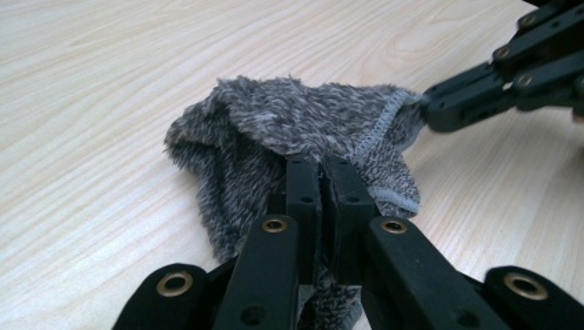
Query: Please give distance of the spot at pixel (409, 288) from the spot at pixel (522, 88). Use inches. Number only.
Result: 5.5
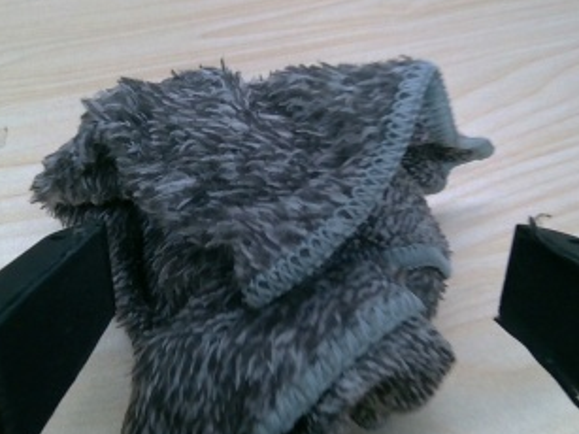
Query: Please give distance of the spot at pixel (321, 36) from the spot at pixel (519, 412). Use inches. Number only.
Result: 6.9
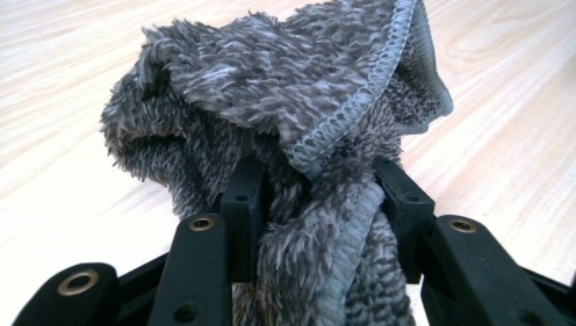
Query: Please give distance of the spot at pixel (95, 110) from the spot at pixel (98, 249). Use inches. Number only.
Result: 4.0
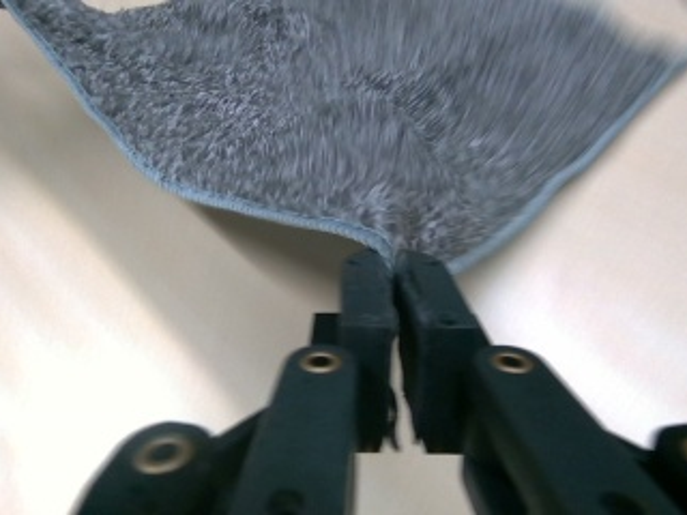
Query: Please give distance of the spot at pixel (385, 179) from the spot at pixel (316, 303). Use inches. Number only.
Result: 2.6
